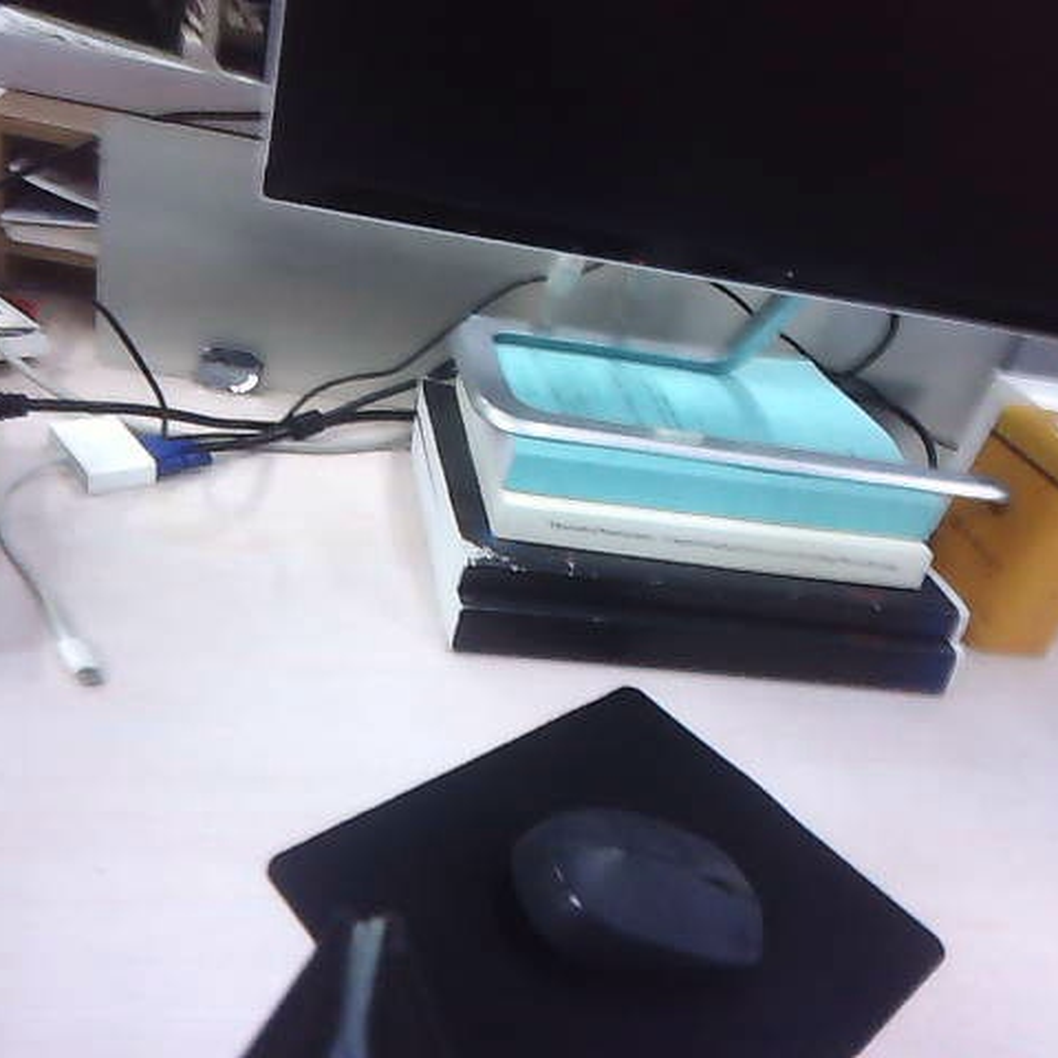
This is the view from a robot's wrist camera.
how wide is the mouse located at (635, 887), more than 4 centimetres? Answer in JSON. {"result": true}
